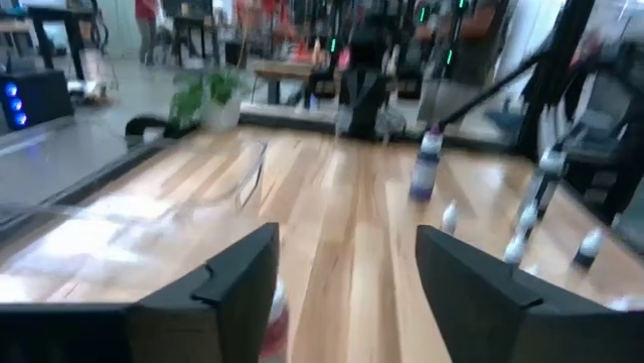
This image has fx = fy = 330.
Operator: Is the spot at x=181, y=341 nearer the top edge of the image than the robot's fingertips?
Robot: No.
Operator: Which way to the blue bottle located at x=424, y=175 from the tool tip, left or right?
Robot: Right, that's it.
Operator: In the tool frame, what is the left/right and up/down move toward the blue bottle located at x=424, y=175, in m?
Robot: It's 0.135 m right and 0.097 m down.
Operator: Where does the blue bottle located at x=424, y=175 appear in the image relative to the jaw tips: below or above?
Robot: The blue bottle located at x=424, y=175 appears above the jaw tips in the image.
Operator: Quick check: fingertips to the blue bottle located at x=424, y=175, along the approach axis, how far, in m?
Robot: Around 0.359 m forward.
